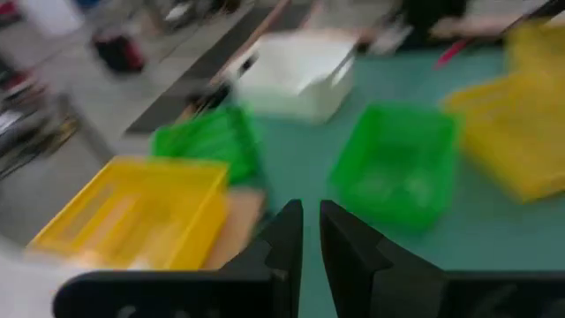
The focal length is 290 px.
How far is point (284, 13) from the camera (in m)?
3.23
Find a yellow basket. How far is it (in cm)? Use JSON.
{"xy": [142, 220], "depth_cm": 33.5}
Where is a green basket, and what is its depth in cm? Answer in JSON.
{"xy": [391, 179], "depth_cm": 34.5}
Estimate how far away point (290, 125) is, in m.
0.46
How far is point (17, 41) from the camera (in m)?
3.81
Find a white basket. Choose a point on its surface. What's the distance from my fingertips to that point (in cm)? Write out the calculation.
Where the fingertips would meet: at (311, 211), depth ≈ 11.0 cm
White basket: at (297, 91), depth ≈ 42.3 cm
Ahead = object depth - fingertip depth = 42.3 - 11.0 = 31.3 cm
Right of the fingertips ≈ 0.8 cm
Down from the fingertips ≈ -12.3 cm
Straight-line distance = sqrt(ahead^2 + right^2 + down^2) = sqrt(31.3^2 + 0.8^2 + (-12.3)^2) = 33.6 cm
